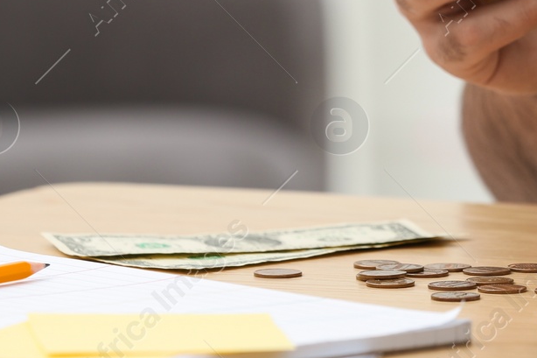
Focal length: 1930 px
real length of the dollar bill at [242, 241] (centimeters)? A rough figure will do. 17 cm
How do the yellow sticky note at [156, 334] and the dollar bill at [242, 241] compare, which is closer to the camera? The yellow sticky note
I'd like to know the distance between the yellow sticky note at [156, 334] and the dollar bill at [242, 241]. Use centimeters. A rough figure will do. 20 cm
